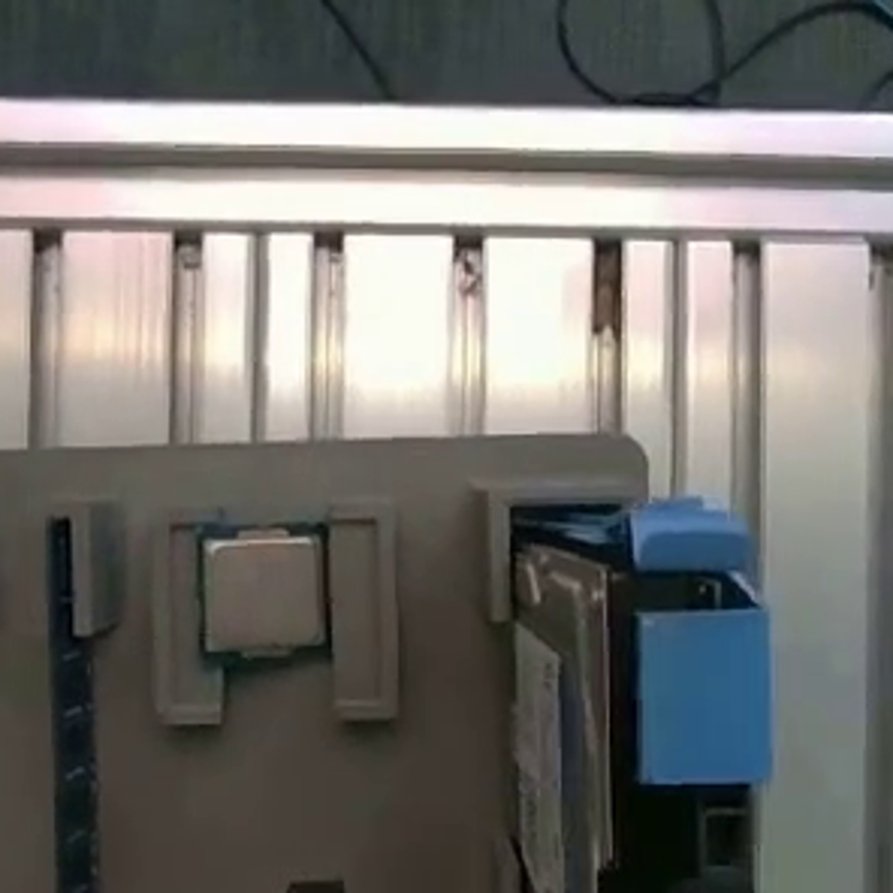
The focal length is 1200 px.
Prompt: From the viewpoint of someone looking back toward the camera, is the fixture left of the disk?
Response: No.

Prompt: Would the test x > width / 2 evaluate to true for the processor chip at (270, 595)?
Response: No.

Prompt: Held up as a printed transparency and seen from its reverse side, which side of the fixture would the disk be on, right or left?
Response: Left.

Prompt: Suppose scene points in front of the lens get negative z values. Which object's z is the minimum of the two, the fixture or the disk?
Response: The fixture.

